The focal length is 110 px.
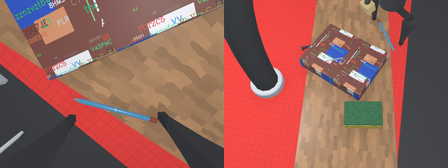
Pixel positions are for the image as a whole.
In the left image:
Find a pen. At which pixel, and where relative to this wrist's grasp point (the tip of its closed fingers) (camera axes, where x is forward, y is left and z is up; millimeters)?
[116, 110], offset (11, -1, 6)

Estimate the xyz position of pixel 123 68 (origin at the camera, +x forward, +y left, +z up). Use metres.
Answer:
(0.150, -0.016, 0.022)

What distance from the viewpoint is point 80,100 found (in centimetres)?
15.7

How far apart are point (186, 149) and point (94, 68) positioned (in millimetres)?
130

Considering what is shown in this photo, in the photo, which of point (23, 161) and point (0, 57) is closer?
point (23, 161)

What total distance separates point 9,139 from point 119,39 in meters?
1.78

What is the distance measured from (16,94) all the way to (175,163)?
4.680ft

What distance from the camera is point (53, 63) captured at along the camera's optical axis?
114 mm

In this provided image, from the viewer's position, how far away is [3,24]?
0.14 meters

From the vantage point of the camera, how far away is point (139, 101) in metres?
0.16

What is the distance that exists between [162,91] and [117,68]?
0.07 m

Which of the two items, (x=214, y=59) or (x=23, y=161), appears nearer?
(x=23, y=161)

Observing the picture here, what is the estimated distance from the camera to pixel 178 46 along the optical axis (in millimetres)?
141

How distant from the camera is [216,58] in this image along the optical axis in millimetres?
143

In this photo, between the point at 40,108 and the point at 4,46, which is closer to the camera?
the point at 4,46

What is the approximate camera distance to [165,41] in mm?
140

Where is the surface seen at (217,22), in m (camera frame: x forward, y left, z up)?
(0.133, -0.128, 0.074)

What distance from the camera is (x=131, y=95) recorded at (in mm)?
159
